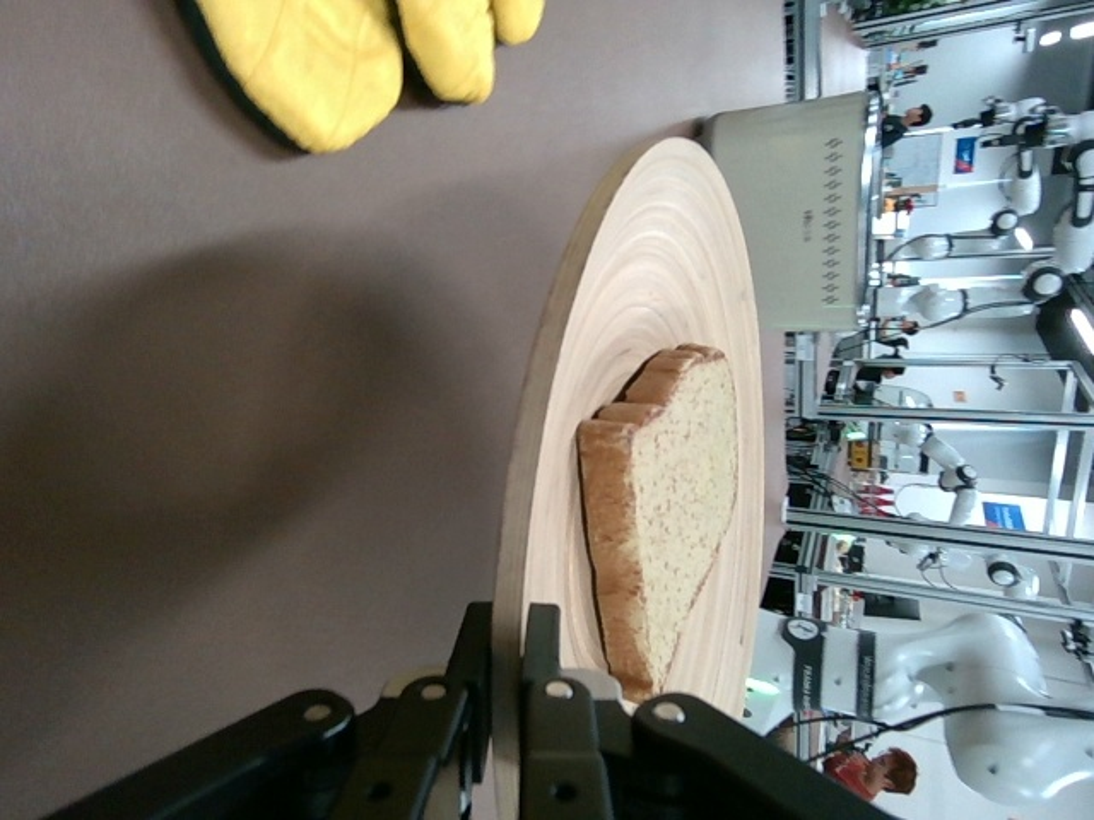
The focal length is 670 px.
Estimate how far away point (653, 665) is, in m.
0.237
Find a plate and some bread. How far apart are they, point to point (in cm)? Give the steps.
Plate: pixel (648, 292), depth ≈ 25.3 cm
Bread: pixel (677, 477), depth ≈ 25.6 cm
Difference in the image plane ≈ 7.2 cm
Depth difference = 25.6 − 25.3 = 0.3 cm
Straight-line distance = √(difference in the image plane² + depth difference²) = √(7.2² + 0.3²) = 7.2 cm
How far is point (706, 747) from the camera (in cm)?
10.2
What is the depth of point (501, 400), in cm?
39.3
